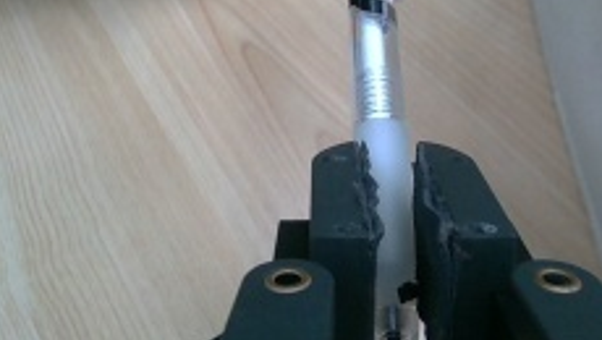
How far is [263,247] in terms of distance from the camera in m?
0.178

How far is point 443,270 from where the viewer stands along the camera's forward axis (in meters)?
0.079

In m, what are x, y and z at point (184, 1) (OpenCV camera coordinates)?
(-0.052, -0.076, 0.258)

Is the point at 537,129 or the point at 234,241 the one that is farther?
the point at 537,129

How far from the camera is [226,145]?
0.204 m

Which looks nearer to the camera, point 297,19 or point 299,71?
point 299,71

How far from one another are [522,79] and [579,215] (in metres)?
0.064

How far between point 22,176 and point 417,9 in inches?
6.71

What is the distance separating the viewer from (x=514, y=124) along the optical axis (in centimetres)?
20.3

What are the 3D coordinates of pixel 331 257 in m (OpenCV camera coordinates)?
(0.004, 0.012, 0.078)

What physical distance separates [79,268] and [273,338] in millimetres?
132

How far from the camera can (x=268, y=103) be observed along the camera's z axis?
0.216 metres

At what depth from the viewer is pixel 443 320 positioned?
7.9 cm

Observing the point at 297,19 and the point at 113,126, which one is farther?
the point at 297,19

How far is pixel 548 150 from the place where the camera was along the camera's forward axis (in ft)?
0.640

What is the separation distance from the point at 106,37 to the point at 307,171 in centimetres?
11.3

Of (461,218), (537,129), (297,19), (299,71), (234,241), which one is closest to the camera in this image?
(461,218)

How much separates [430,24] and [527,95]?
0.054m

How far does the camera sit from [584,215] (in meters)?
0.178

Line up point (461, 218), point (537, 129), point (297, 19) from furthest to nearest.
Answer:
point (297, 19) > point (537, 129) > point (461, 218)

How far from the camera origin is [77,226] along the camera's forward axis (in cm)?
18.7

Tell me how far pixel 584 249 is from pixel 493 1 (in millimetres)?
128

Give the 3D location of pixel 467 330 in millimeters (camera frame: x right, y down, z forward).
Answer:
(23, 22, 78)
